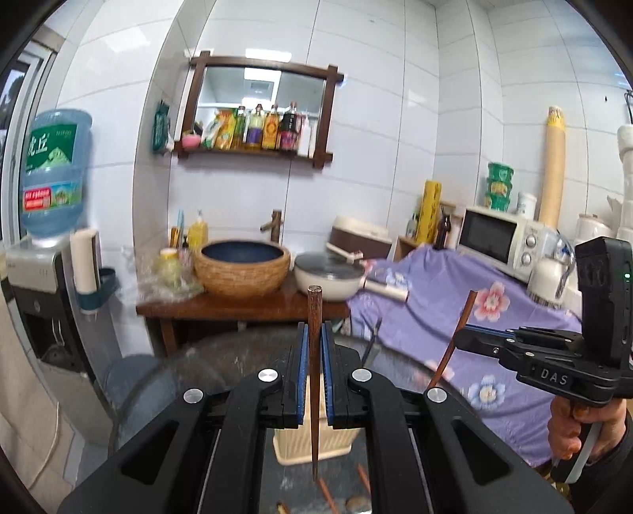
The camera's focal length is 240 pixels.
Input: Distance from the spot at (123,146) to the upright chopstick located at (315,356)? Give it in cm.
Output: 88 cm
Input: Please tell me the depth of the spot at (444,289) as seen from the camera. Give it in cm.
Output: 96 cm
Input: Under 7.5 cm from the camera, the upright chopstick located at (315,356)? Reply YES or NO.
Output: NO
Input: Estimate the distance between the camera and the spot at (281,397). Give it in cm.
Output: 7 cm
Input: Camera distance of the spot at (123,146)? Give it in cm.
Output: 54 cm
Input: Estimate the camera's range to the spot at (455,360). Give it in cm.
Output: 73 cm
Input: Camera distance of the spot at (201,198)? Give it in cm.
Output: 104 cm
